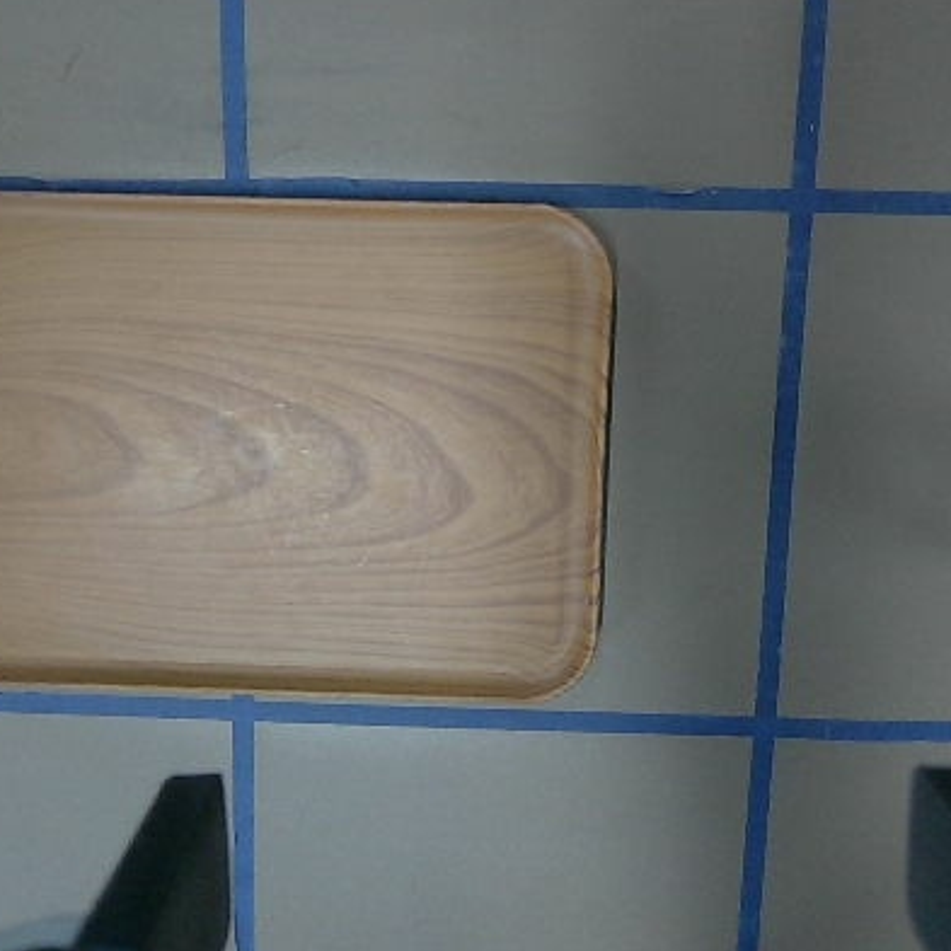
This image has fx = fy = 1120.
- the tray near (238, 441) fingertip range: 0.37 m
